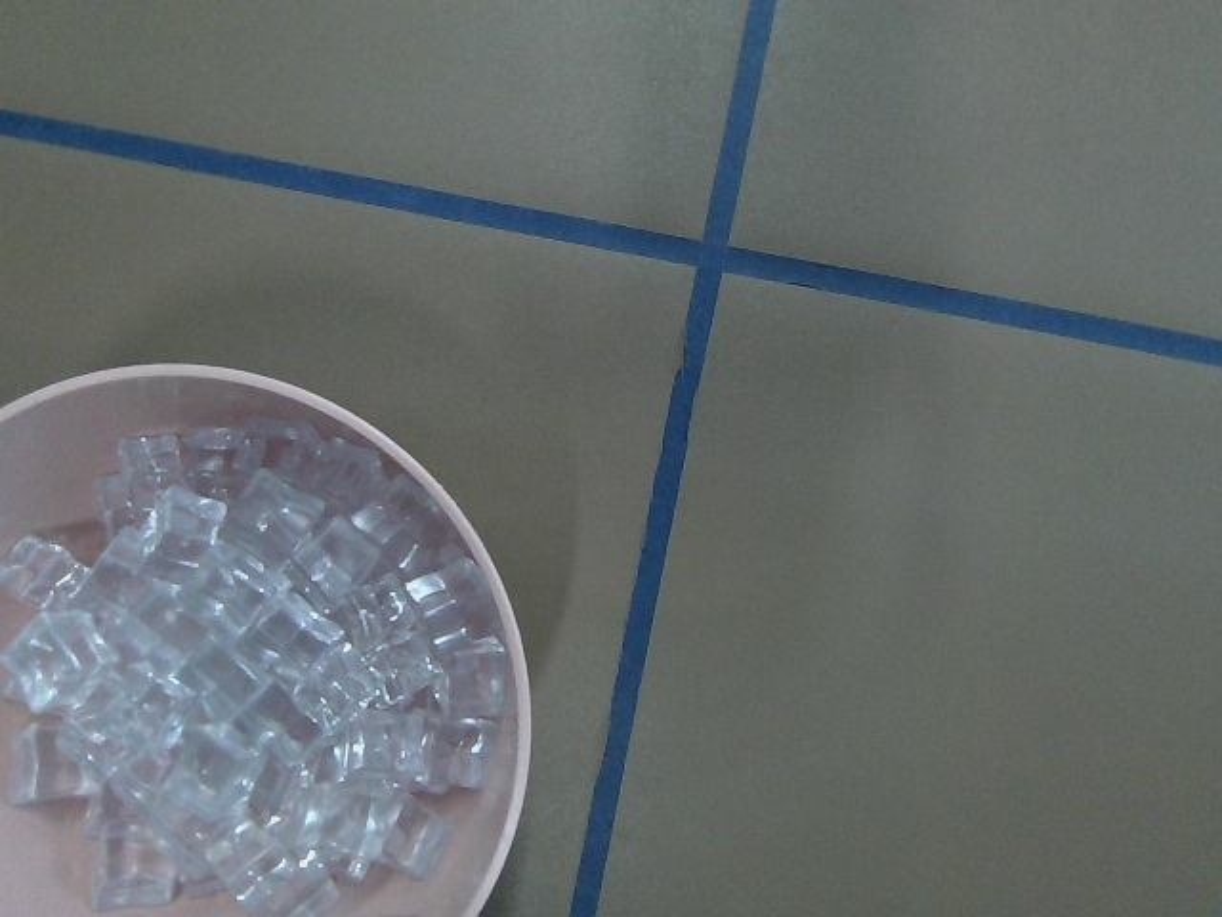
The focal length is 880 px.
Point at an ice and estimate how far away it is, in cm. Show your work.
Location: (44, 774)
Opposite edges: (53, 723), (53, 799)
Span in pixels = 799 - 723 = 76 px
True span ~ 2.5 cm
Depth = focal length * true span / span in pixels = 880 * 2.5 / 76 = 28.9 cm
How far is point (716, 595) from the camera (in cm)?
33.9
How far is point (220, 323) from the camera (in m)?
0.341
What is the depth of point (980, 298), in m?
0.336
